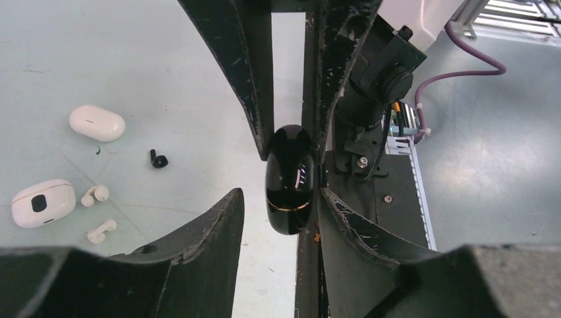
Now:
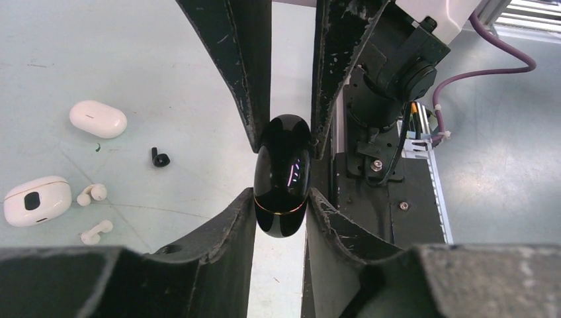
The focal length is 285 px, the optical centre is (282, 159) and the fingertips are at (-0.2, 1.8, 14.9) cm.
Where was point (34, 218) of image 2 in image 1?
[41, 219]
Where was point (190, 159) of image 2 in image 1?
[187, 160]
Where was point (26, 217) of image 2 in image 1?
[33, 219]
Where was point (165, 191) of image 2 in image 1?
[165, 191]
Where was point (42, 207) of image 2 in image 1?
[49, 208]
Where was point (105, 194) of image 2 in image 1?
[108, 195]
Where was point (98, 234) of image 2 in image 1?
[104, 232]
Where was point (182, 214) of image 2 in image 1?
[182, 212]
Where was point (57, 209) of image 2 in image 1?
[62, 210]
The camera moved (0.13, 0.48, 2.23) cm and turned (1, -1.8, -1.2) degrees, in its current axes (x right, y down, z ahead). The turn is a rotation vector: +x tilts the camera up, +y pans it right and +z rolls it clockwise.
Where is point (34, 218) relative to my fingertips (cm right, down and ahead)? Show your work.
In image 1: (41, 219)
Lens distortion: small
Corrected for the turn = (41, 219) rotated by (-1, 1.8, 1.2) degrees = (54, 218)
Disparity in x = 54 − 34 = 20 px
Pixels from centre = 54 − 282 = -228 px
Depth = (focal length × move right − pixels from centre × move ahead) / disparity = (285 × 0.13 − (-228) × 2.23) / 20 = (37.05 − (-508.44)) / 20 = 545.49 / 20 = 27.3 cm
Right of the camera ≈ -24.1 cm
Down from the camera ≈ 5.7 cm
From the fingertips = (right, down, depth) − fingertips = (-24.1, 5.7, 27.3) − (-0.2, 1.8, 14.9) = (-23.9, 3.9, 12.4) cm
Between the fingers? no
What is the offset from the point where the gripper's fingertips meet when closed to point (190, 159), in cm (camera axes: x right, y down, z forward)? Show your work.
In image 1: (187, 160)
Lens distortion: small
Corrected for the turn = (187, 160) rotated by (-1, 1.8, 1.2) degrees = (197, 163)
Disparity in x = 197 − 190 = 7 px, too small to triangulate
Depth ≈ 33.6 cm
Right of the camera = (x − centre x) × depth / focal length = (190 − 282) × 33.6 / 285 = -10.8 cm
Down from the camera = (y − centre y) × depth / focal length = (159 − 159) × 33.6 / 285 = 0.0 cm
From the fingertips = (right, down, depth) − fingertips = (-10.8, 0.0, 33.6) − (-0.2, 1.8, 14.9) = (-10.6, -1.8, 18.7) cm
Between the fingers? no
